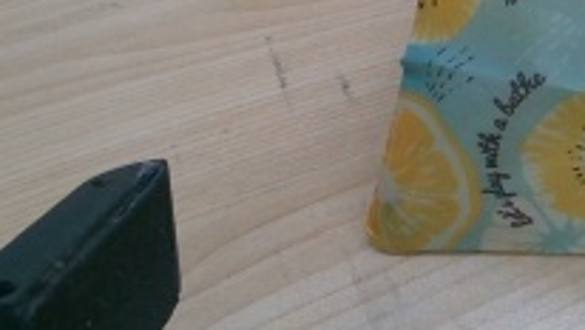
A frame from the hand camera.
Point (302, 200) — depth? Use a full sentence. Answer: Point (302, 200) appears at a camera distance of 19.7 centimeters.
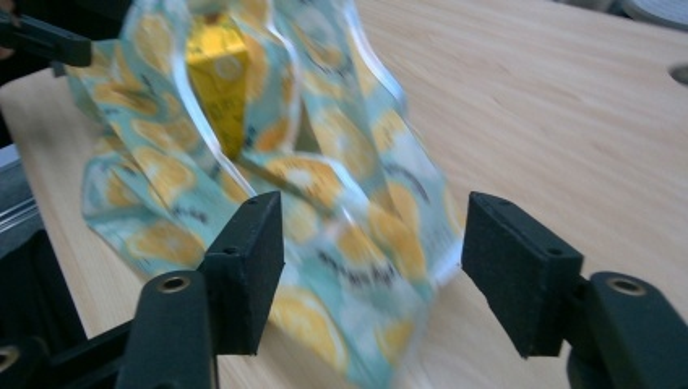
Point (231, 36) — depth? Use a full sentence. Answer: Point (231, 36) appears at a camera distance of 20.8 centimeters.
